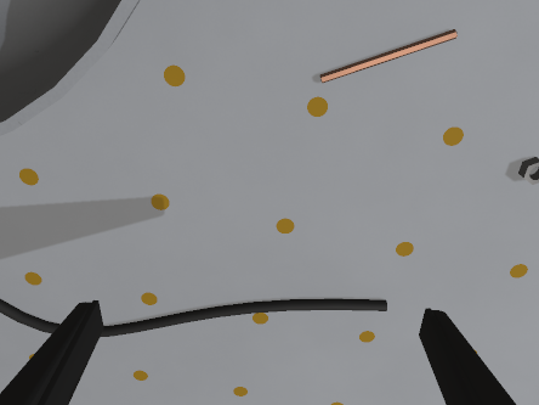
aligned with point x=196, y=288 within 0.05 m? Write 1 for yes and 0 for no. 0
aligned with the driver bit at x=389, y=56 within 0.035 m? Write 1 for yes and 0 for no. 0
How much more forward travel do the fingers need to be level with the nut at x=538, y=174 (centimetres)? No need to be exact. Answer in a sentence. In the pointing direction, the distance still to close between the jaws and the nut at x=538, y=174 is 8 cm.
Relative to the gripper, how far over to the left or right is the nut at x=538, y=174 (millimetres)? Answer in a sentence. In the left-right direction, the nut at x=538, y=174 is displaced from the claw by 116 mm to the right.
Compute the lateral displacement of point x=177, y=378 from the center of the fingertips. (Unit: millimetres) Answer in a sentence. The lateral shift required before the jaws line up with point x=177, y=378 is 52 mm to the left.
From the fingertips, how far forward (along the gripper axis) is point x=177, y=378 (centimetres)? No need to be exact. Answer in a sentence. Point x=177, y=378 lies ahead of the gripper tips, along the gripper axis, by 8 cm.
